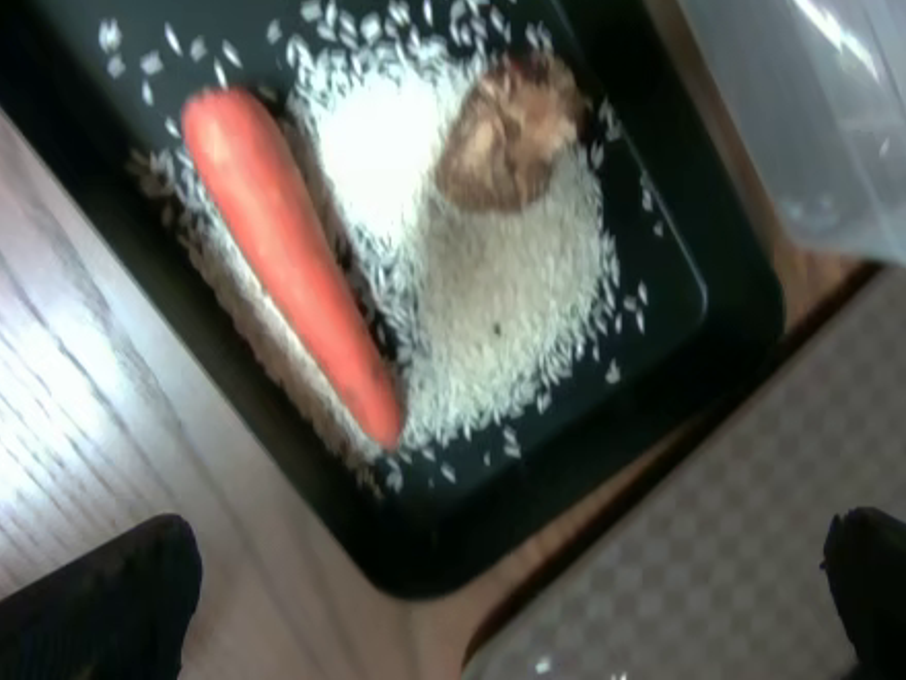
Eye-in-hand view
**Question:** To lose sight of the carrot as quickly as possible by panning, which way should the camera go, left or right?
**Answer:** right

**Question:** Placing a thin print of this photo face up on a lightbox and looking down, which side would the carrot appear on: right or left?
**Answer:** left

